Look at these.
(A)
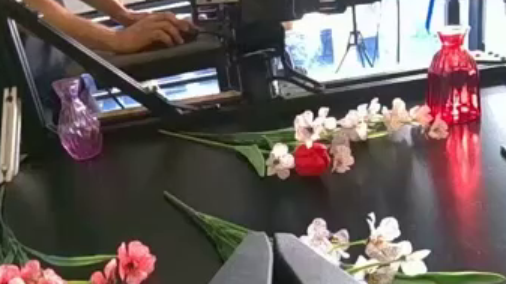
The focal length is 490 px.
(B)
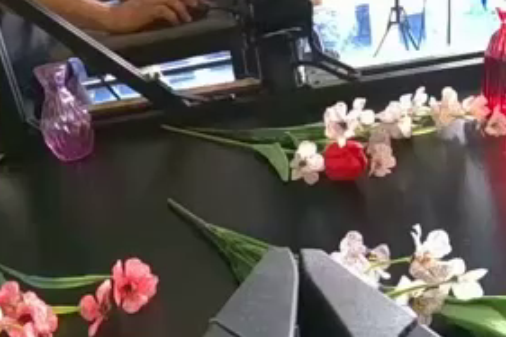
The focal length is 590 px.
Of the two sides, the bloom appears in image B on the left.
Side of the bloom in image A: left.
